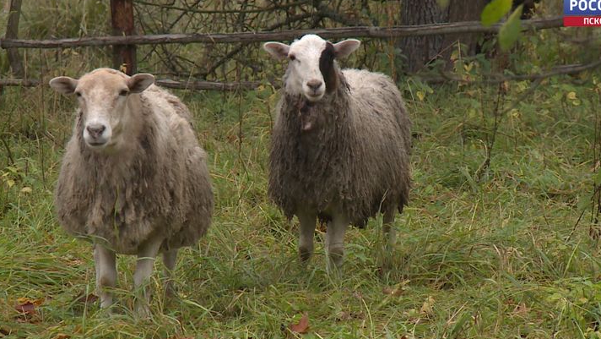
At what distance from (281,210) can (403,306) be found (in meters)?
1.95

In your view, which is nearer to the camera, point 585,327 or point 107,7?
point 585,327

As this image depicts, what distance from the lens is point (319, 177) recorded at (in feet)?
35.0

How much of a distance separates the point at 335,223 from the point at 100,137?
2.84 meters

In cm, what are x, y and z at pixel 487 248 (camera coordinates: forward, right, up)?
(1080, 106, -45)

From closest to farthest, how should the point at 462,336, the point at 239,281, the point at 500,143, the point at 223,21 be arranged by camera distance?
1. the point at 462,336
2. the point at 239,281
3. the point at 500,143
4. the point at 223,21

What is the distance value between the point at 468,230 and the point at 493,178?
229 centimetres

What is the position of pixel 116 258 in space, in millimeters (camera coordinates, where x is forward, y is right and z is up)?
(10077, -976, -469)

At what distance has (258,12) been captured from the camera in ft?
59.8

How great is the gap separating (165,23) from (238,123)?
4.09 m

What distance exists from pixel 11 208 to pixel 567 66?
8086mm

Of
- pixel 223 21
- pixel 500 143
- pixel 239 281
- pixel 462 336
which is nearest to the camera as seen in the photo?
pixel 462 336

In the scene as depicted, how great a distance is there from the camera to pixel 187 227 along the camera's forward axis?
9.84 m

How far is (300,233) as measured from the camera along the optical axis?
36.4ft

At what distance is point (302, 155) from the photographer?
35.1 ft

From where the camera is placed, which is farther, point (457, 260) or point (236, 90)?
point (236, 90)

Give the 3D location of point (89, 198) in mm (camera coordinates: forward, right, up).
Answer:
(9125, -1009, -137)

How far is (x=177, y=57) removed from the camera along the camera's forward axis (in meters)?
18.3

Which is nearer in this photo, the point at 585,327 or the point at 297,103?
the point at 585,327

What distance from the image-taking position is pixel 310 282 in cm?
1022

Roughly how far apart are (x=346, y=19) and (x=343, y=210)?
307 inches

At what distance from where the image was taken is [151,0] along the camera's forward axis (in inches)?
773

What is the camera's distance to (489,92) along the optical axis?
15.9 m
